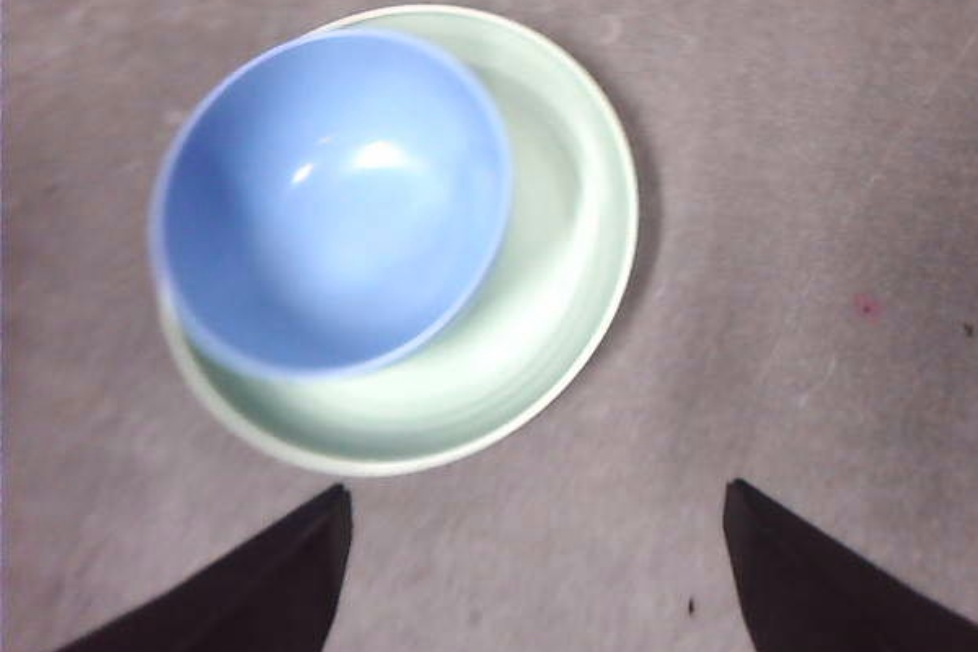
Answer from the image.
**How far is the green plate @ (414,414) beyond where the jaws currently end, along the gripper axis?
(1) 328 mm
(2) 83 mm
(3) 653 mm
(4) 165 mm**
4

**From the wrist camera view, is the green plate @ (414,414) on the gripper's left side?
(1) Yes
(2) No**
1

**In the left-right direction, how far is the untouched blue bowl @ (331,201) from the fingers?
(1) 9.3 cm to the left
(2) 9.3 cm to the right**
1

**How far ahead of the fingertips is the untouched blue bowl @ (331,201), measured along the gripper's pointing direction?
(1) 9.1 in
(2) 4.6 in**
1

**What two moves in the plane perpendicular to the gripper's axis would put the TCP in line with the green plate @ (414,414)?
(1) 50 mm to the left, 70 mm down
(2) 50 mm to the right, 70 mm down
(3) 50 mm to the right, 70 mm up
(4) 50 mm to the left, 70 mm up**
1

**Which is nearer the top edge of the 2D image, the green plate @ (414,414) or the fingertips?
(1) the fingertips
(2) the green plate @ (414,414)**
2

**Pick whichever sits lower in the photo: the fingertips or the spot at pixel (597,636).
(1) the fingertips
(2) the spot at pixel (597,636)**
2

